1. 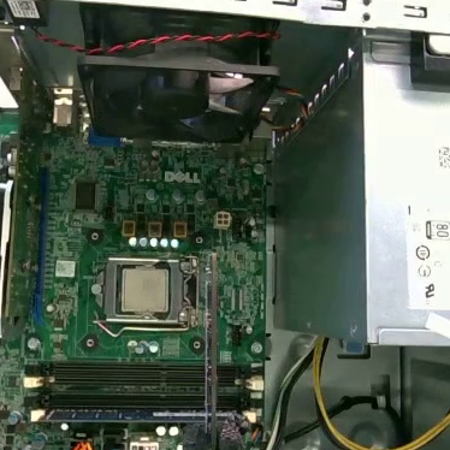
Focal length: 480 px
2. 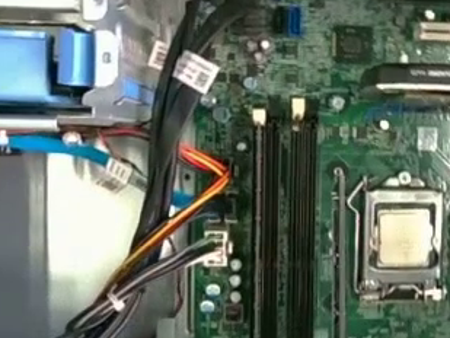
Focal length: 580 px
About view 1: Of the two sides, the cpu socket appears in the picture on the left.
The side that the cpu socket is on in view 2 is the right.
